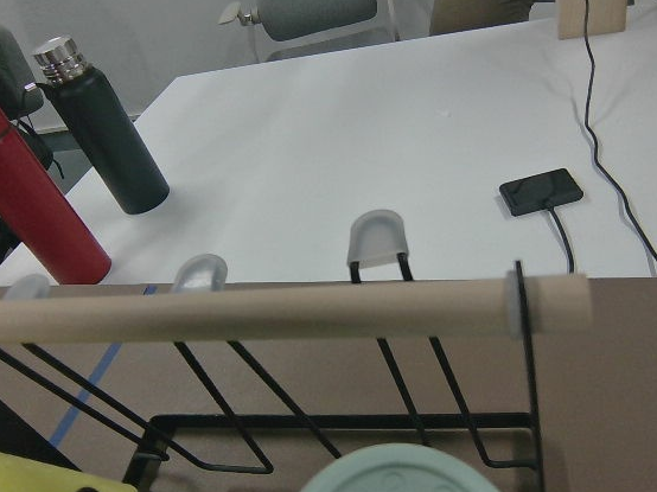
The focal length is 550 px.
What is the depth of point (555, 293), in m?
0.124
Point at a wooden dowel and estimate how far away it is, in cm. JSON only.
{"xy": [418, 307], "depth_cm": 13.5}
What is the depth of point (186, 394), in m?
0.368
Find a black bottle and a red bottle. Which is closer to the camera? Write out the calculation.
Black bottle: pixel (80, 93), depth ≈ 64.9 cm
Red bottle: pixel (17, 185), depth ≈ 56.7 cm
Compare the depths: 56.7 < 64.9
Answer: red bottle
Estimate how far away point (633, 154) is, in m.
0.603
